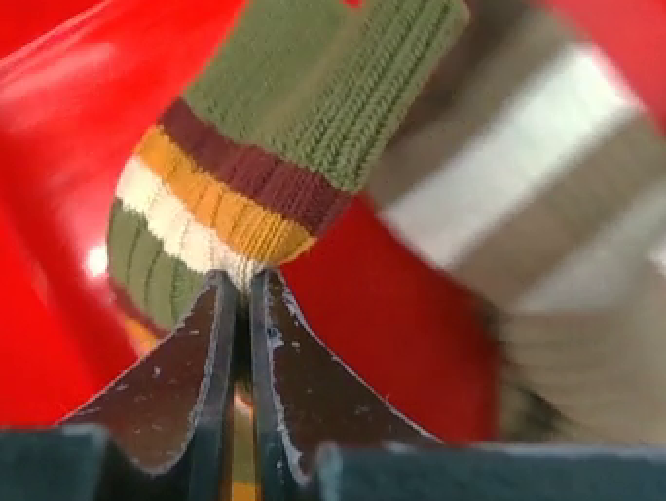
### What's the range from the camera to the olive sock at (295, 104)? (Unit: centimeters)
15.3 centimeters.

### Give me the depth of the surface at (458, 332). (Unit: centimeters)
24.0 centimeters.

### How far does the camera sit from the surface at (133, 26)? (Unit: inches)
9.4 inches.

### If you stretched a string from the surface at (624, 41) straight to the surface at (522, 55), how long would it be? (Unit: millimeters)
40 millimeters.

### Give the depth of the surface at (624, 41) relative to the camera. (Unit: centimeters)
24.4 centimeters.

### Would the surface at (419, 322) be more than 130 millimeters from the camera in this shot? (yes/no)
Yes.

